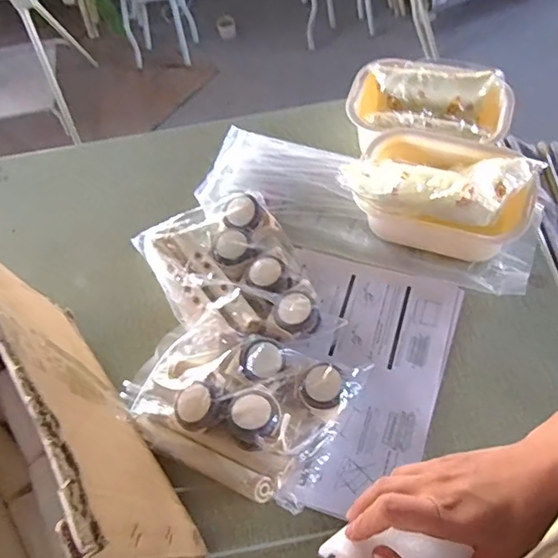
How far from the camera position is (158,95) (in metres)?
2.044

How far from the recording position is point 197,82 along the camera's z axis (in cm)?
205.5

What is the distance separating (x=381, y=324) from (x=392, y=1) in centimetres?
187.2

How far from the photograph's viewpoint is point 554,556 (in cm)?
41.4

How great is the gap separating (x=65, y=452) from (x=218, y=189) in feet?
1.584

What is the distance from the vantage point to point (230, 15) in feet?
6.981

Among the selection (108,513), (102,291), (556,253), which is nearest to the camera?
(108,513)

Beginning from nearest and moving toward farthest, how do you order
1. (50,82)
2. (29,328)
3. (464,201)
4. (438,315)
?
(29,328)
(464,201)
(438,315)
(50,82)

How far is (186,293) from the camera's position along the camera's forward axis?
607mm

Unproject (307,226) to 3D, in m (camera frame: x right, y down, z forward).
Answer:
(0.039, -0.067, 0.691)

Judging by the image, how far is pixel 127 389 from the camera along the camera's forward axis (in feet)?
2.019

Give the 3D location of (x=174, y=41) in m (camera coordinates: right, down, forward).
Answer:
(-0.391, -0.903, 2.122)

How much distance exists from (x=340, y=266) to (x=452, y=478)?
357mm

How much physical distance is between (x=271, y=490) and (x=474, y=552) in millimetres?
234

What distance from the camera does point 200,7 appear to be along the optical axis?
2.120 metres

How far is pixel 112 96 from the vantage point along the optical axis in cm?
219.6

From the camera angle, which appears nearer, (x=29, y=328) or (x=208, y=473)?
(x=29, y=328)

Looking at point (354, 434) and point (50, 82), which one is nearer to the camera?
point (354, 434)

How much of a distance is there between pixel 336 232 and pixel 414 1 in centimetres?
160.2

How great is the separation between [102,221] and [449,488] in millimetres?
619

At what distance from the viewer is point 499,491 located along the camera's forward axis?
314 mm

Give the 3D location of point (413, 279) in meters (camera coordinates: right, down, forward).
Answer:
(0.166, 0.002, 0.626)

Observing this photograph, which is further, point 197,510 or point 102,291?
point 102,291
